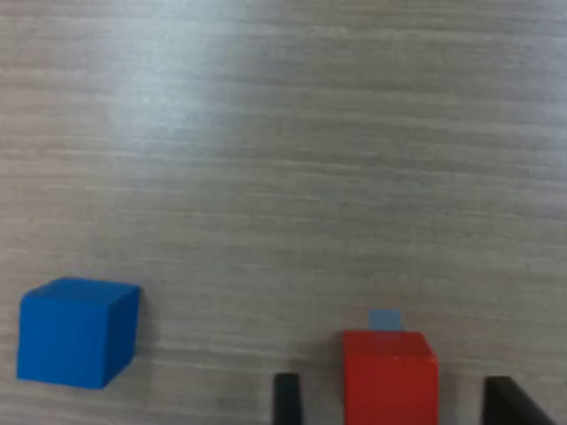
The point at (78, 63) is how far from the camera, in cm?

17.4 cm

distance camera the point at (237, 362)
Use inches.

7.0 in

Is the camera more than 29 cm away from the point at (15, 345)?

no

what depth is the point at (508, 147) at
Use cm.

16.6 cm

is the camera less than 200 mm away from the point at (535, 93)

yes

